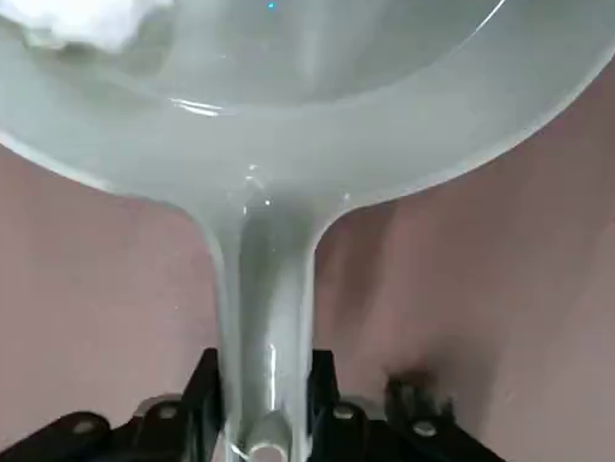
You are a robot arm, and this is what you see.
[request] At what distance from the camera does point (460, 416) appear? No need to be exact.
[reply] Roughly 24 cm from the viewpoint.
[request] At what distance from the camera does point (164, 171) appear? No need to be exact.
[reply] Roughly 15 cm from the viewpoint.
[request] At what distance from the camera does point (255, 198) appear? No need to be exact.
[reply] Roughly 15 cm from the viewpoint.
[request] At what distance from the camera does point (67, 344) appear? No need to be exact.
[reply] Roughly 22 cm from the viewpoint.
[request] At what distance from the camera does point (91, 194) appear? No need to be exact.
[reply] Roughly 20 cm from the viewpoint.
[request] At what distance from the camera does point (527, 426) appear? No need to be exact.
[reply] Roughly 24 cm from the viewpoint.
